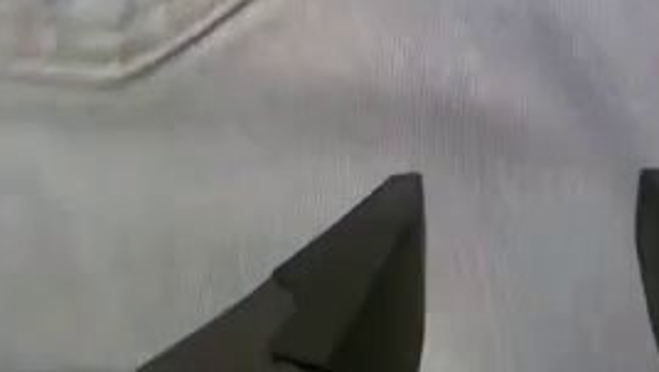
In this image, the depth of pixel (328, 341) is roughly 0.064 meters.
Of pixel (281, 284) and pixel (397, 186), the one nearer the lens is pixel (281, 284).
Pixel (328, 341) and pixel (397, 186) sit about 0.039 meters from each other.
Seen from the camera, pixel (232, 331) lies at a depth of 0.067 meters.
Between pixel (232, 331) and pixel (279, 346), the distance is 0.005 meters.
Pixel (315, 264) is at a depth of 0.078 meters.
